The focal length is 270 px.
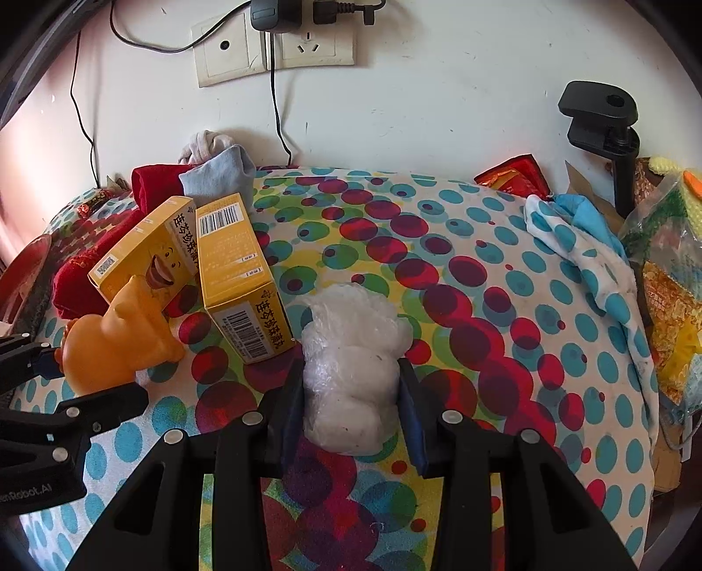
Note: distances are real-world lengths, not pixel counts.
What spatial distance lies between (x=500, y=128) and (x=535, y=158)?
0.055 meters

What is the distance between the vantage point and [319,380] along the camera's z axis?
0.304ft

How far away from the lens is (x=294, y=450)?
8.0cm

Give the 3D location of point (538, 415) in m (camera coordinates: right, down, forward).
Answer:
(0.099, 0.061, 0.107)

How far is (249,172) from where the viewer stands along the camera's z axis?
166mm

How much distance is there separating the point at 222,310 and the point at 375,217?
15.0cm

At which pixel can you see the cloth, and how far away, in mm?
(461, 272), 170 mm

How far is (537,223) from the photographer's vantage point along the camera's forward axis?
0.189 meters

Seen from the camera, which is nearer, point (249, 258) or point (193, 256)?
point (249, 258)

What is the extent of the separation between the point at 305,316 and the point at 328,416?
0.075m

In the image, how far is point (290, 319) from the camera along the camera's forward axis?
0.149 m

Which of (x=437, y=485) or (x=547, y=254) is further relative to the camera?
(x=547, y=254)

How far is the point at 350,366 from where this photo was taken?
93 mm

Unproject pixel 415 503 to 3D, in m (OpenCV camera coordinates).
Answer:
(0.028, 0.087, 0.088)

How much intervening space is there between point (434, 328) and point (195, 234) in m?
0.165

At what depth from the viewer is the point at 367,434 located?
0.268 feet

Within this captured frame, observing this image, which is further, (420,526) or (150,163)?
(150,163)

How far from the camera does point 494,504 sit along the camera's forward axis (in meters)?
0.082
